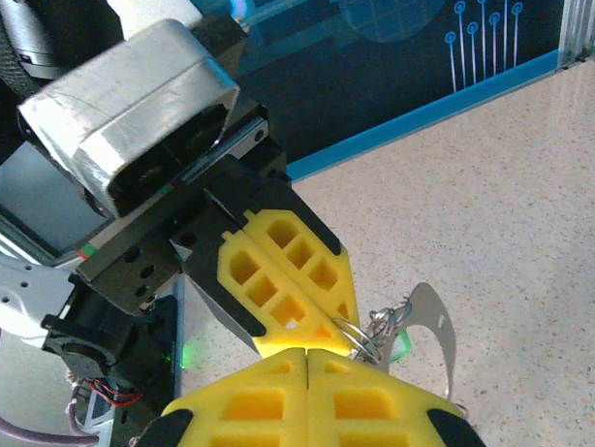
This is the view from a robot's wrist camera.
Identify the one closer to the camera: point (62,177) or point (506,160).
point (506,160)
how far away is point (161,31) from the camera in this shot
9.0cm
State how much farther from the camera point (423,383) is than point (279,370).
26.6cm
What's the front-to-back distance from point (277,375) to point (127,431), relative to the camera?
33.4cm
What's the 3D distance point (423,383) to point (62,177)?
60.2cm
